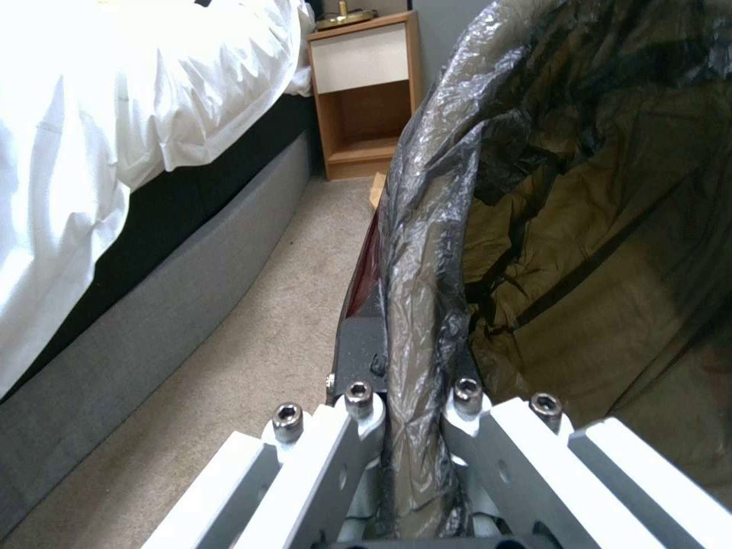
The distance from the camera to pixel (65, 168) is 0.528 meters.
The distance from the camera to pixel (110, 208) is 0.577 meters.
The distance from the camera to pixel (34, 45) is 0.547 meters.
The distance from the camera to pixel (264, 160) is 1.173 meters.
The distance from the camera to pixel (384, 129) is 1.713 meters.
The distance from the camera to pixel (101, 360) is 0.695 meters.
